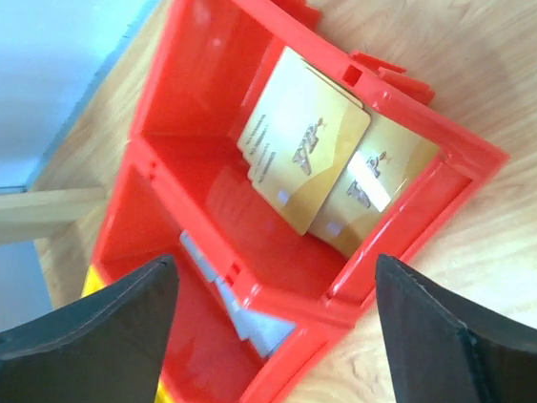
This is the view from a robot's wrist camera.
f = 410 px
> Is the fingertip distance to the thin tan credit card located at <305, 125> shorter than 6.2 inches?
(A) Yes
(B) No
A
> For alignment with the red plastic bin located at <230, 30>, is a left correction of the hand required?
(A) No
(B) Yes
B
> With 3 inches more along my pointing direction, would I still be short of the red plastic bin located at <230, 30>?
(A) No
(B) Yes
B
